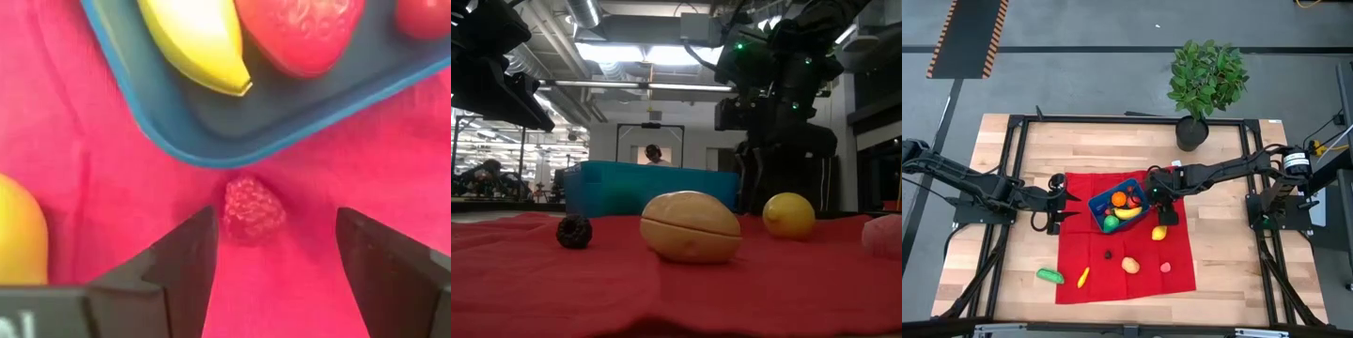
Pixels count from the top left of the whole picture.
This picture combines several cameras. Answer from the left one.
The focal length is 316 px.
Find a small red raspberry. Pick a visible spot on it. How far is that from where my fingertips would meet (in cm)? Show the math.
Where the fingertips would meet: pixel (271, 227), depth ~ 10.9 cm
Small red raspberry: pixel (252, 207), depth ~ 13.0 cm
Ahead = object depth - fingertip depth = 13.0 - 10.9 = 2.1 cm
Right of the fingertips ~ -0.6 cm
Down from the fingertips ~ -0.5 cm
Distance = sqrt(ahead**2 + right**2 + down**2) = sqrt(2.1**2 + (-0.6)**2 + (-0.5)**2) = 2.2 cm
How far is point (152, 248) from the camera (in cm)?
7.4
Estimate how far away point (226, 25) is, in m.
0.099
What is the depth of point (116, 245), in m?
0.127
